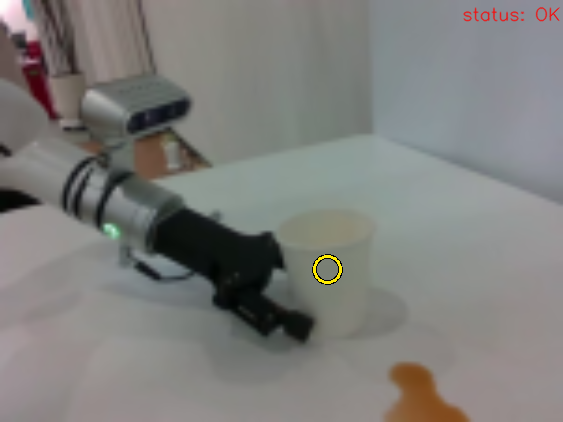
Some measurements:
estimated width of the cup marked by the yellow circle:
6.0 cm
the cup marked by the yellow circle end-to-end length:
9.7 cm
